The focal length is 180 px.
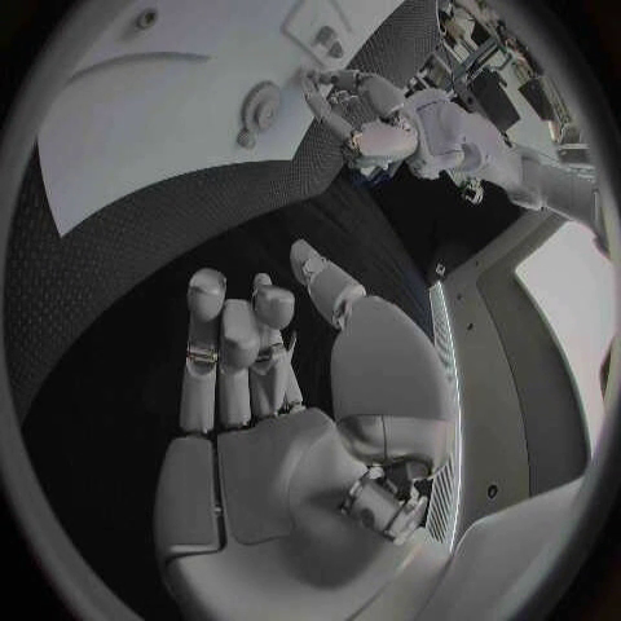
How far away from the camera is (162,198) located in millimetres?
148

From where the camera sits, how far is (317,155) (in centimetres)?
39.0

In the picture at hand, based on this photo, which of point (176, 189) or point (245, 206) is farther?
point (245, 206)

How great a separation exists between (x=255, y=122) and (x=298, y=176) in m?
0.26

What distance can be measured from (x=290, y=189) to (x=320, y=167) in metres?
0.12

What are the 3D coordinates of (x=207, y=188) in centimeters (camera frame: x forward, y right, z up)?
(20.2, -14.0, 13.8)

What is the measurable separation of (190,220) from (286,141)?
7.67 inches

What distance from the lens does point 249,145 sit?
178 millimetres

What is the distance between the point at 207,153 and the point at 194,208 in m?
0.08

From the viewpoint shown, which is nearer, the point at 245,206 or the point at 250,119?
the point at 250,119

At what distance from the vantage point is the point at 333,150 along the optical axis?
435 millimetres

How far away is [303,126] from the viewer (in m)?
0.25

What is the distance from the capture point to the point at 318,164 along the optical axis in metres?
0.44

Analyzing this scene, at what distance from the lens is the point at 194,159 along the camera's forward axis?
0.15 meters

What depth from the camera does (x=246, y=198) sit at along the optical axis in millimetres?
301

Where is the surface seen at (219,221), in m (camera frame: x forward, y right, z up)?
(0.282, -0.159, 0.129)

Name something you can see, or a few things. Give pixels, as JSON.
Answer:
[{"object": "board", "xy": [155, 117]}]

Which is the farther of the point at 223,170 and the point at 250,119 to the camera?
the point at 223,170
